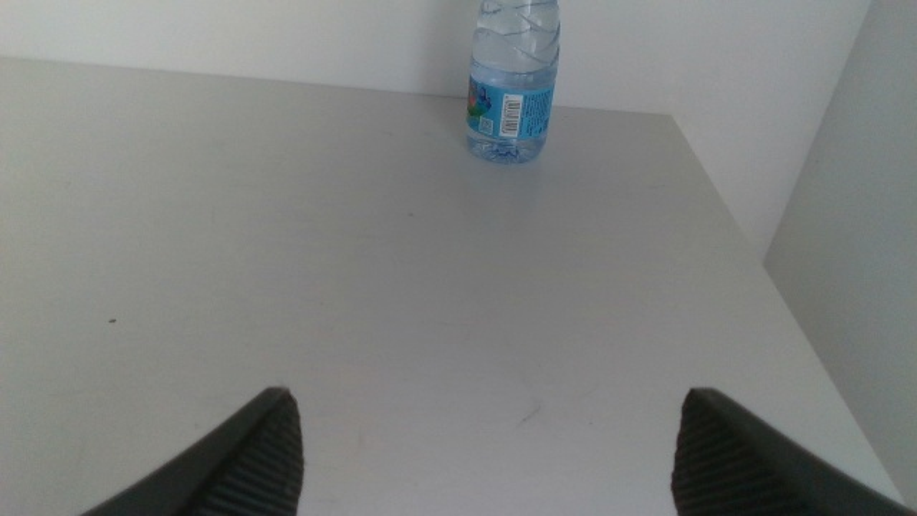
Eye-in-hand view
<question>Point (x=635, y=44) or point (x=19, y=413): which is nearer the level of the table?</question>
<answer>Point (x=19, y=413).</answer>
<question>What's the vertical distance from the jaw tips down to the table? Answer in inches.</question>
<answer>5.9 in.</answer>
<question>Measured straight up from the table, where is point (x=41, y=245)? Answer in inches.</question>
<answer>0.0 in.</answer>
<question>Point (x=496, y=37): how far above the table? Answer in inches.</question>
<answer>3.9 in.</answer>
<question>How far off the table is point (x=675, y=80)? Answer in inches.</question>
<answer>1.4 in.</answer>
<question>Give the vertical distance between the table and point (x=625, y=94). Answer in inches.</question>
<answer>0.7 in.</answer>
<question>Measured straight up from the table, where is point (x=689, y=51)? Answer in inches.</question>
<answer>2.5 in.</answer>
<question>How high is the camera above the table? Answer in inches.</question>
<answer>9.5 in.</answer>
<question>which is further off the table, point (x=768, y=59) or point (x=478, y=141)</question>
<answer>Point (x=768, y=59).</answer>
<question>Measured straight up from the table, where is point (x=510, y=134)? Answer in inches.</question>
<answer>1.3 in.</answer>
